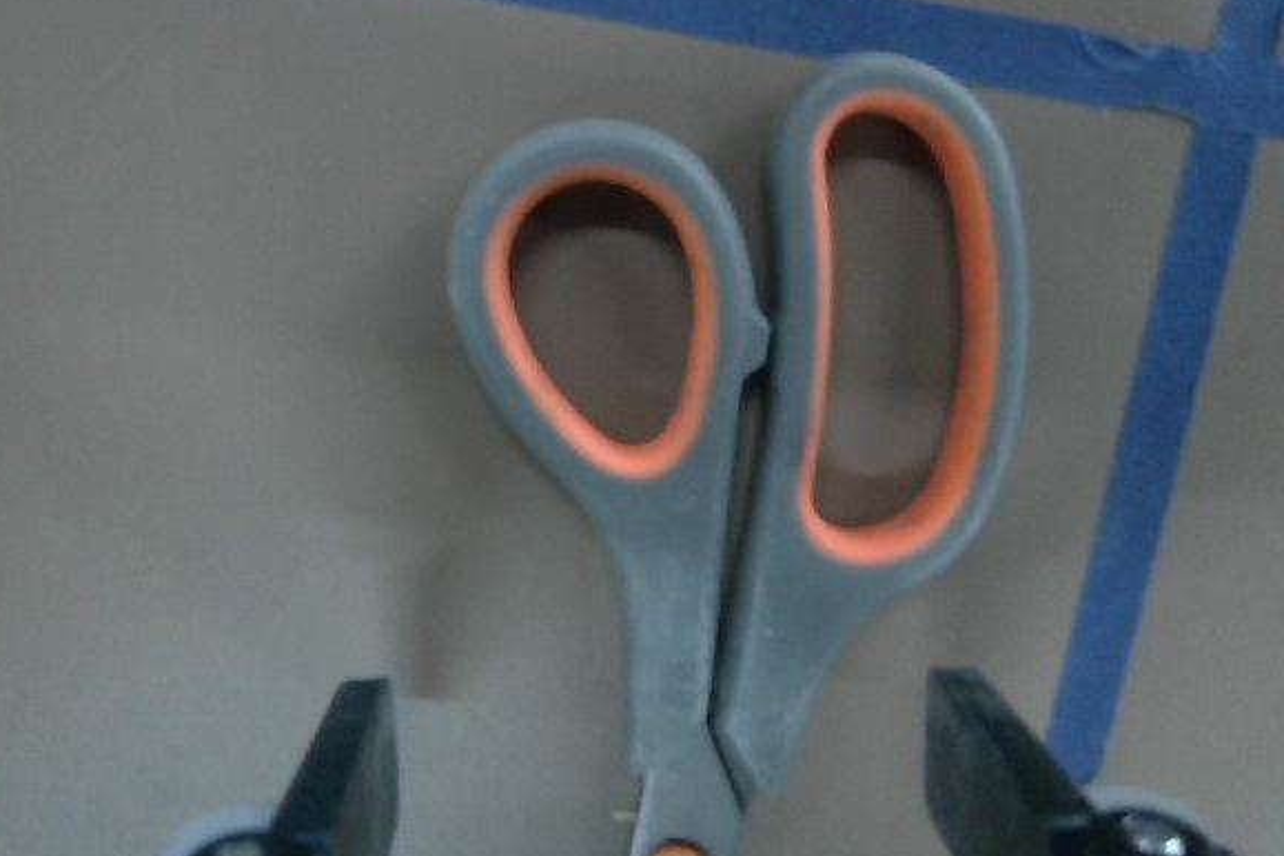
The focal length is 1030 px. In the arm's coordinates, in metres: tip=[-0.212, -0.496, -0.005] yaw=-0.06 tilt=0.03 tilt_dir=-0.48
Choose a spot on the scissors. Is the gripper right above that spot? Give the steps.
Scissors: at (730, 655)
Spot straight below the gripper: (655, 713)
Gap right in the picture ≈ 0.010 m
Gap up in the picture ≈ 0.013 m
Picture right, in the arm's axes = (cos(yaw), sin(yaw)) = (cos(-0.06), sin(-0.06)) = (0.998, -0.060)
Picture up, in the arm's axes = (-sin(yaw), cos(yaw)) = (0.060, 0.998)
Move = gap right × picture right + gap up × picture up = 0.010 × (0.998, -0.060) + 0.013 × (0.060, 0.998) = (0.011, 0.012) m
Goal = tip + move = (-0.212, -0.496) + (0.011, 0.012) = (-0.201, -0.484) m
Distance to move = √(0.011² + 0.012²) = 0.016 m
Lined up (within 0.02 m)? 0.016 < 0.02, so yes
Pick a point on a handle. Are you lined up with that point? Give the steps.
Handle: at (819, 577)
Spot straight below the gripper: (655, 713)
Gap right in the picture ≈ 0.024 m
Gap up in the picture ≈ 0.024 m
Picture right, in the arm's axes = (cos(yaw), sin(yaw)) = (cos(-0.06), sin(-0.06)) = (0.998, -0.060)
Picture up, in the arm's axes = (-sin(yaw), cos(yaw)) = (0.060, 0.998)
Move = gap right × picture right + gap up × picture up = 0.024 × (0.998, -0.060) + 0.024 × (0.060, 0.998) = (0.025, 0.023) m
Goal = tip + move = (-0.212, -0.496) + (0.025, 0.023) = (-0.187, -0.473) m
Distance to move = √(0.025² + 0.023²) = 0.034 m
Lined up (within 0.02 m)? 0.034 ≥ 0.02, so no
